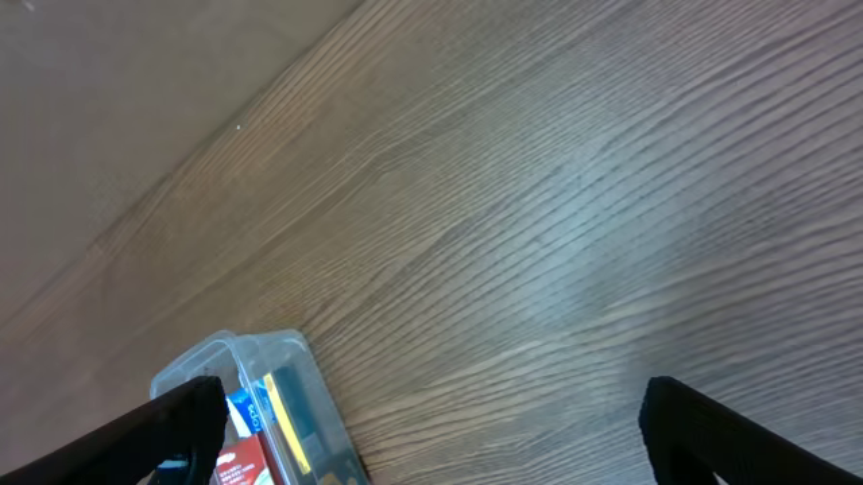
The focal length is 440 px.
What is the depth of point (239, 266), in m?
0.516
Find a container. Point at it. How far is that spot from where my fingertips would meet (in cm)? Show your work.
Where the fingertips would meet: at (426, 401), depth ≈ 9.5 cm
Container: at (262, 363), depth ≈ 41.9 cm
Forward = object depth - fingertip depth = 41.9 - 9.5 = 32.4 cm
Right of the fingertips ≈ -15.9 cm
Down from the fingertips ≈ 8.3 cm
Distance = sqrt(forward^2 + right^2 + down^2) = sqrt(32.4^2 + (-15.9)^2 + 8.3^2) = 37.0 cm
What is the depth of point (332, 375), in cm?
45.8
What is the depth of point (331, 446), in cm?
43.9
